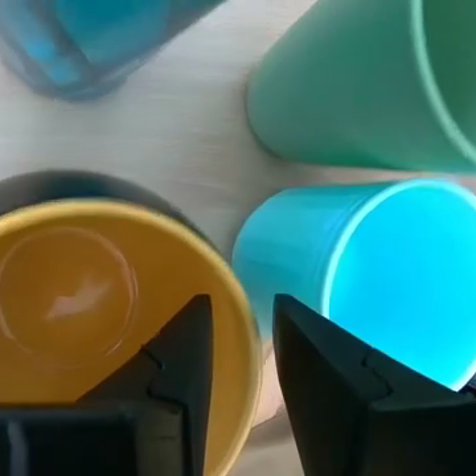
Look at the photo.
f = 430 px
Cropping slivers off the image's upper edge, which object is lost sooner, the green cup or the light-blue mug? The green cup
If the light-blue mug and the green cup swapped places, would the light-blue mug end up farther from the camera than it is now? No
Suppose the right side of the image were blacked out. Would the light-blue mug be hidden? Yes
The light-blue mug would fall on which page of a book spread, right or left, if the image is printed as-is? Right
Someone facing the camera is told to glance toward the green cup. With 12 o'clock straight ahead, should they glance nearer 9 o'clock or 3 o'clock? 9 o'clock
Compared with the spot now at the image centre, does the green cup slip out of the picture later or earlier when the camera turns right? Later
